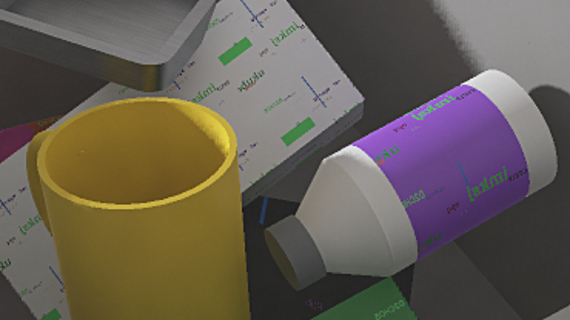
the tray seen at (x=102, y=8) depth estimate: 541 millimetres
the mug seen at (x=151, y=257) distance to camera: 408 millimetres
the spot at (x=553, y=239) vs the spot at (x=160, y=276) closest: The spot at (x=160, y=276)
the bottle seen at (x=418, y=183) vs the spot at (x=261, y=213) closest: The bottle seen at (x=418, y=183)
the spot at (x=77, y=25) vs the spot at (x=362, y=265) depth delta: 82 millimetres
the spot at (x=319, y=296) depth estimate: 535 millimetres
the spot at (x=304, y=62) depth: 530 millimetres
